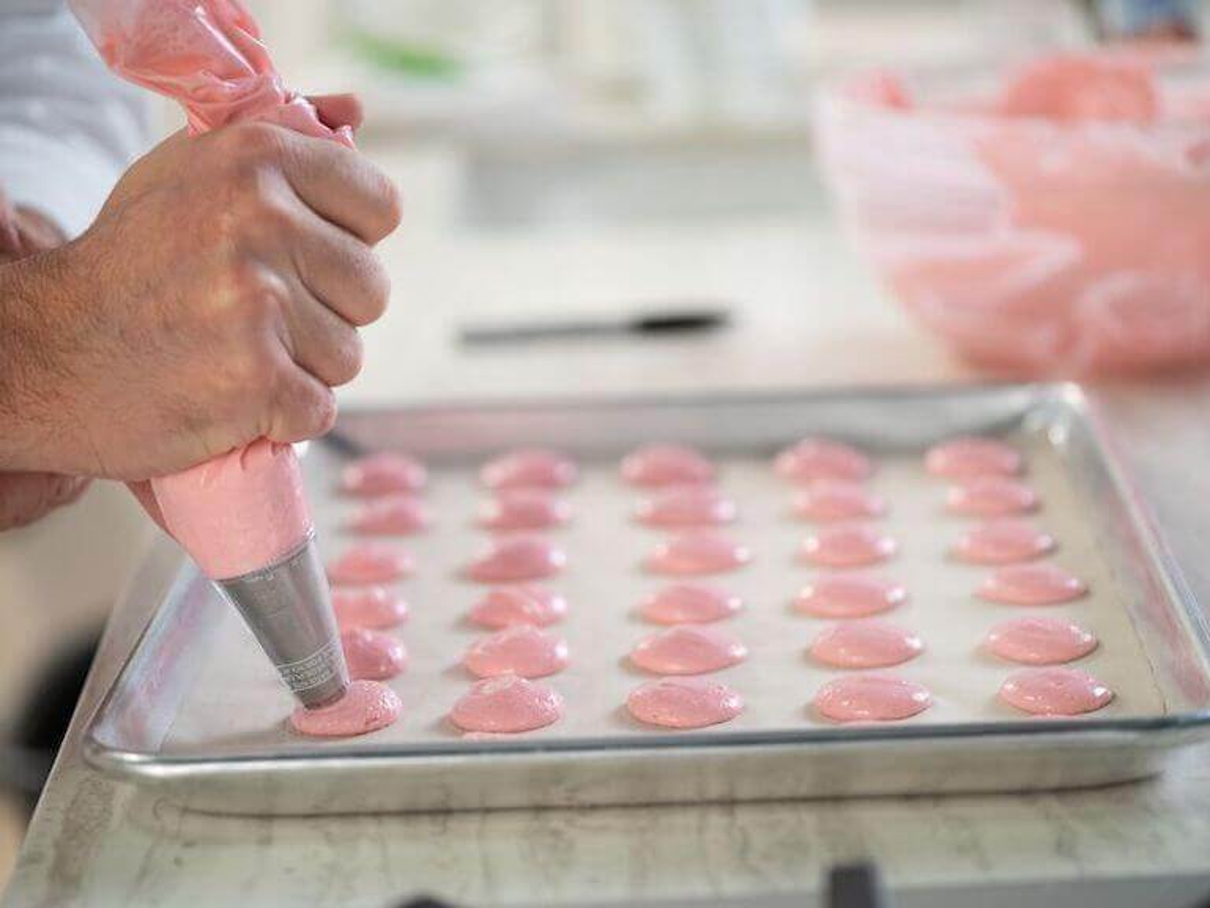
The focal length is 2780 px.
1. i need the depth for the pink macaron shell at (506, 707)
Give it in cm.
About 87.4 centimeters.
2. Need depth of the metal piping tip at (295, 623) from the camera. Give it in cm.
About 84.6 centimeters.
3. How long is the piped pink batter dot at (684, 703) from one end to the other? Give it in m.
About 0.037 meters.
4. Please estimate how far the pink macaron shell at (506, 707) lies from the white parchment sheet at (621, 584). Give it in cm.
About 14.4 centimeters.
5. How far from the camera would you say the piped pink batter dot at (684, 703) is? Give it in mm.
About 874 millimeters.
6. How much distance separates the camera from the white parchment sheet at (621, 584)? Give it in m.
About 1.009 meters.
